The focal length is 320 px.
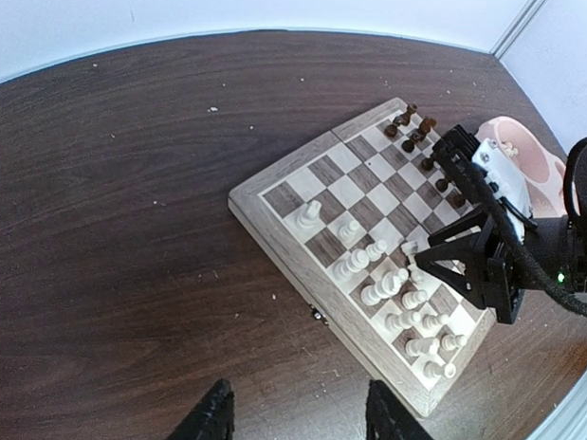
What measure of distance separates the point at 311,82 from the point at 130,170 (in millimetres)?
271

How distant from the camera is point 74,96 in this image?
34.4 centimetres

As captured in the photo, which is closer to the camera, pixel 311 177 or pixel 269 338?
pixel 269 338

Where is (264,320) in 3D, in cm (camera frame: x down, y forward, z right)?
(9.1, 27.8, -2.7)

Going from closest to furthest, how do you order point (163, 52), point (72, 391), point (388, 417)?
1. point (388, 417)
2. point (72, 391)
3. point (163, 52)

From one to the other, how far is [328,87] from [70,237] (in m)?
0.380

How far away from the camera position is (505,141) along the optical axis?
0.459 m

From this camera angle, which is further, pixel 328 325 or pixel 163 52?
pixel 163 52

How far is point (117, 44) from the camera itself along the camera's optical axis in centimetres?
40.5

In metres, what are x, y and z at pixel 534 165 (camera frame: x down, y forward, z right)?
(-0.097, 0.435, 0.411)

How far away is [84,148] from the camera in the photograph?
0.315 m

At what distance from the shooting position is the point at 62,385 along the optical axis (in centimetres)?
21.0

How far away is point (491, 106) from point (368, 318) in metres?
0.521

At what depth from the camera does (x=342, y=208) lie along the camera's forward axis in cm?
31.6

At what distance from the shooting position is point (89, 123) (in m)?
0.330

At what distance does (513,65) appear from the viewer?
671 millimetres

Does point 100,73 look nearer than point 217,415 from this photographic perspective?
No

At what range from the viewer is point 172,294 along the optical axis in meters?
0.271

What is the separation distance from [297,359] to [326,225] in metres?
0.129

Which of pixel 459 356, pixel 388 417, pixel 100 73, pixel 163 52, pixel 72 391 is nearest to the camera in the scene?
pixel 388 417

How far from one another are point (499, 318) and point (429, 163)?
0.700ft

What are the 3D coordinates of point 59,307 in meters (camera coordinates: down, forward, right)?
(0.081, 0.239, -0.223)

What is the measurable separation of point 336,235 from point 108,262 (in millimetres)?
222
